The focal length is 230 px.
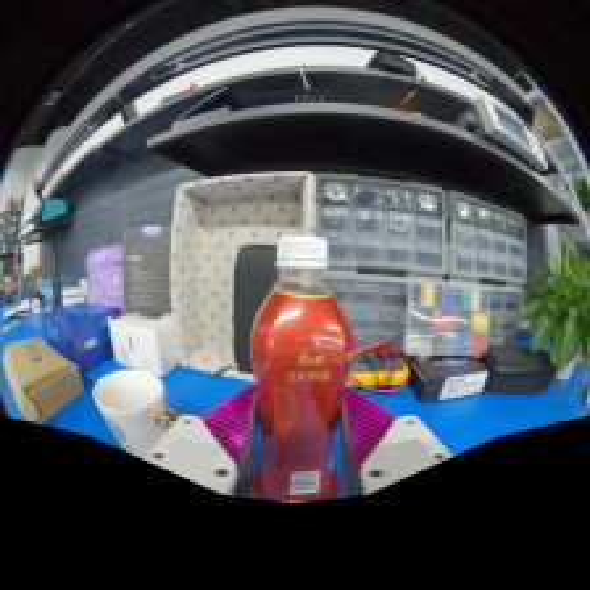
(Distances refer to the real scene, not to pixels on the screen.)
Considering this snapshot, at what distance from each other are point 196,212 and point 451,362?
57.0 cm

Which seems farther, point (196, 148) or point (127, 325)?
point (196, 148)

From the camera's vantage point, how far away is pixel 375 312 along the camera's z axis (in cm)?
42.8

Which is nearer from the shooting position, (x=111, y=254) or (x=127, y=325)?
(x=127, y=325)

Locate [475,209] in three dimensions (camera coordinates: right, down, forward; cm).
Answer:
(39.0, -18.4, 35.7)

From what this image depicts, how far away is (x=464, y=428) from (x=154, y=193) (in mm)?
1030

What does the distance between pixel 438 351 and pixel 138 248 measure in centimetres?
64.1

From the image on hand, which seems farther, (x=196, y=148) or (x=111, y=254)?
(x=111, y=254)

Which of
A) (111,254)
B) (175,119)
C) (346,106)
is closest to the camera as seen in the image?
(346,106)

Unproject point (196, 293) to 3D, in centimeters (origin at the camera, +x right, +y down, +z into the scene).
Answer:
(-20.8, 0.0, 44.7)

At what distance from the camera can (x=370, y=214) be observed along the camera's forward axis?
1.327 ft

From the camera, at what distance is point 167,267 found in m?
0.435

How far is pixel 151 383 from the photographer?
210 mm

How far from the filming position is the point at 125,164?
25.57 inches

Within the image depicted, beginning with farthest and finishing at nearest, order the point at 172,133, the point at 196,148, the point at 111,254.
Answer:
the point at 111,254, the point at 196,148, the point at 172,133

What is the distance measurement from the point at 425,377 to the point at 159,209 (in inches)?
34.39

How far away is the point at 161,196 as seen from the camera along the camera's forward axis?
0.645 m

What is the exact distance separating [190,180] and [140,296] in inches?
16.62

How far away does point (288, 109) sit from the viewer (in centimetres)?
26.5

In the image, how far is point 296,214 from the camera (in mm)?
405

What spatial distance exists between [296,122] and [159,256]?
377 mm

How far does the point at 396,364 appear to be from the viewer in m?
0.370

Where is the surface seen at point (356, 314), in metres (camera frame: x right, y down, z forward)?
(0.117, 0.041, 0.436)
